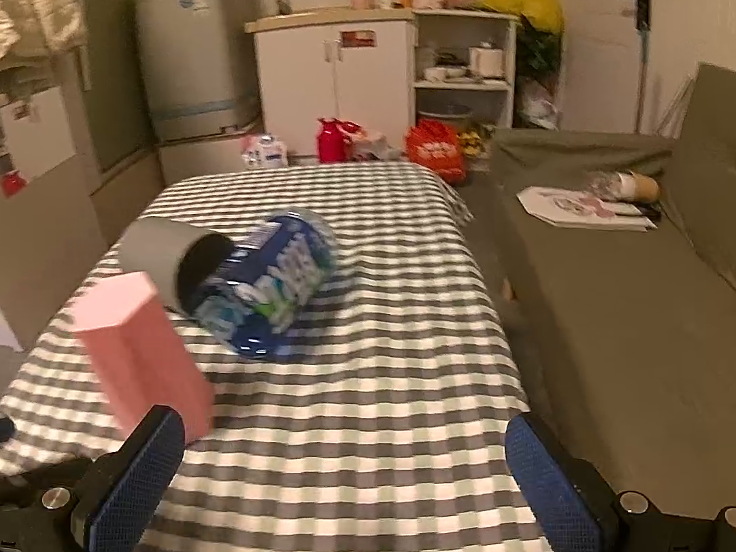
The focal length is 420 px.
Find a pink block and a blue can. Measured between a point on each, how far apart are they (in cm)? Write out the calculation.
Pink block: pixel (144, 366), depth: about 19.7 cm
Blue can: pixel (273, 274), depth: about 26.9 cm
Offset across the image: about 7.5 cm
Depth offset = 26.9 - 19.7 = 7.2 cm
Distance = sqrt(offset across the image^2 + depth offset^2) = sqrt(7.5^2 + 7.2^2) = 10.4 cm
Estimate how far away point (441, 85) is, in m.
1.78
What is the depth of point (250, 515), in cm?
19.3
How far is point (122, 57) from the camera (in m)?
1.53
